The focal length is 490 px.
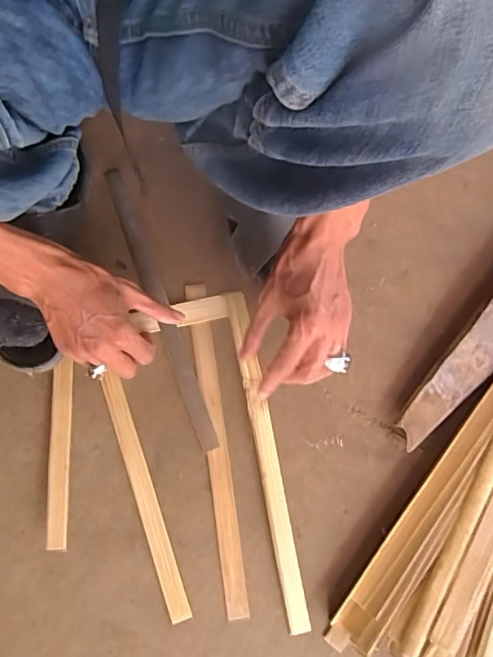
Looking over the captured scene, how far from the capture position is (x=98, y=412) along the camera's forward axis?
1.617 ft

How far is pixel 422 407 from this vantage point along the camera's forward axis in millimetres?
505

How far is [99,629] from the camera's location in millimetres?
435

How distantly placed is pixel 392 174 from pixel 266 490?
33.9 cm

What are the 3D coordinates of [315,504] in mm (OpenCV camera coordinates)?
(69, 180, 487)

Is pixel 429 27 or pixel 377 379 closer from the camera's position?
pixel 429 27

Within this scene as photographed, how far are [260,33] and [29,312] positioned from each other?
357 millimetres

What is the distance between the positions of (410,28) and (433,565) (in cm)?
45.4

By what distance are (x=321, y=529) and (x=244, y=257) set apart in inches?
11.46

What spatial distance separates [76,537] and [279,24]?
0.45 metres

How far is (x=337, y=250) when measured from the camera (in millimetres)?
440

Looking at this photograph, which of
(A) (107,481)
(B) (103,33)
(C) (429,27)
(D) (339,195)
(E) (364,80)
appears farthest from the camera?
(A) (107,481)

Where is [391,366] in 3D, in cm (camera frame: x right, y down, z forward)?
(15.2, 4.3, 52.9)

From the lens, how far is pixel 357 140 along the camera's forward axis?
22.6 cm

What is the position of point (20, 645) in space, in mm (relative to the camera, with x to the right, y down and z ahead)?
(-216, 304, 427)

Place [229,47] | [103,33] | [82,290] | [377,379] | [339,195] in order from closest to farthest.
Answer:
1. [229,47]
2. [339,195]
3. [103,33]
4. [82,290]
5. [377,379]

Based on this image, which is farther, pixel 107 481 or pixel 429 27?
pixel 107 481

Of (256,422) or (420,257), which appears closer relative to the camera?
(256,422)

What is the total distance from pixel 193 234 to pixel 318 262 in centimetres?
20.5

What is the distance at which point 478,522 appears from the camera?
46.6 centimetres

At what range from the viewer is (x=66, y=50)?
1.142 feet

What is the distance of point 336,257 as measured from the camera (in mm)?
438

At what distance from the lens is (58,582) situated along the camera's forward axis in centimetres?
44.7
